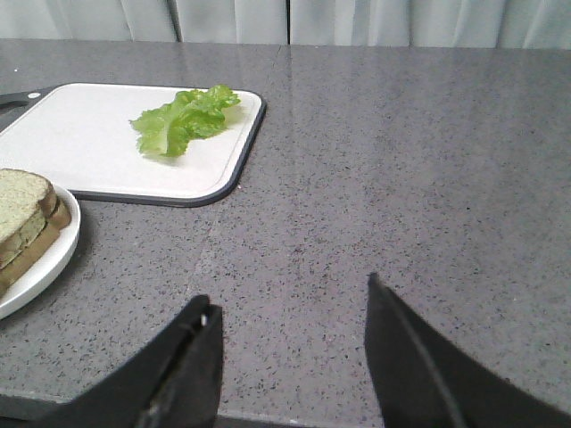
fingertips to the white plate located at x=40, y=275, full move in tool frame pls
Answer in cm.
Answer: left: 20.0cm / down: 10.9cm / forward: 21.5cm
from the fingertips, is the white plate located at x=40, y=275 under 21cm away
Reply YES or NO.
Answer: NO
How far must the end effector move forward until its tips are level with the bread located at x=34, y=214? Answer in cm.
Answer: 24.3cm
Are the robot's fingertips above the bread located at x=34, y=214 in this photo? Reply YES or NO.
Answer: NO
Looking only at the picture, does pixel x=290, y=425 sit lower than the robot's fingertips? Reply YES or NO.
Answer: YES
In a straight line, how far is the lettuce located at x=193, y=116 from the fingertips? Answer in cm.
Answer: 44.4cm
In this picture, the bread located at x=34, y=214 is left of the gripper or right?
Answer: left
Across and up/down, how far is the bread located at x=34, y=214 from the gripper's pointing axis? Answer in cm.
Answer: left: 21.2cm / down: 6.7cm
